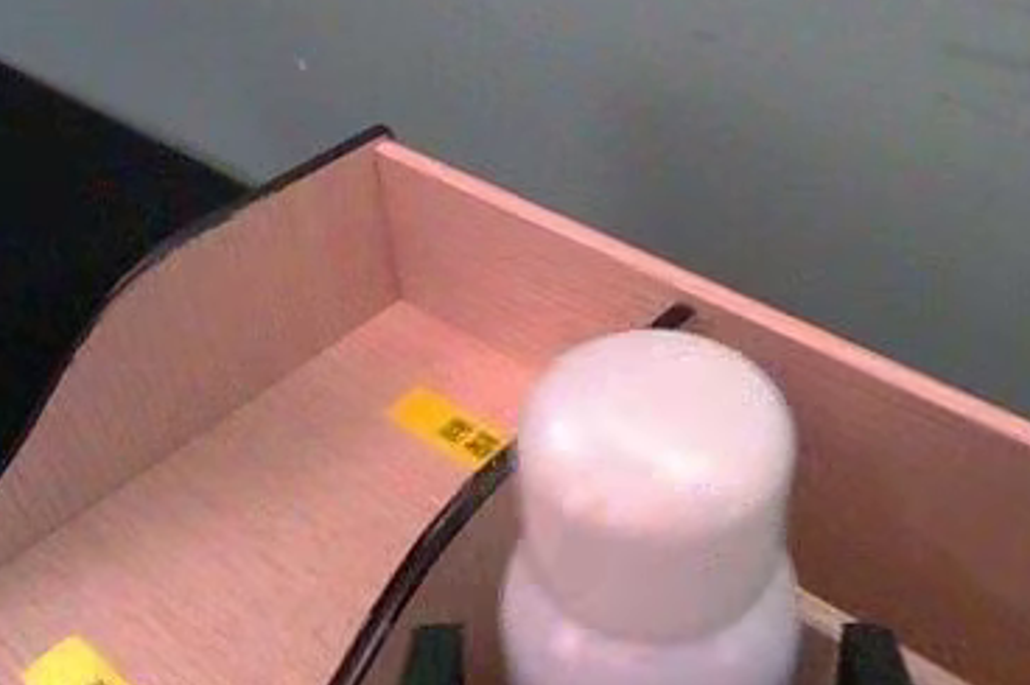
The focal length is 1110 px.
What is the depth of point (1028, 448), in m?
0.207
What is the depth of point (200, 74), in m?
0.527
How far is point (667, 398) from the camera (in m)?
0.139
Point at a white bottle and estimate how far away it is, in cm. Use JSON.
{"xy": [647, 594], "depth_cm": 13.6}
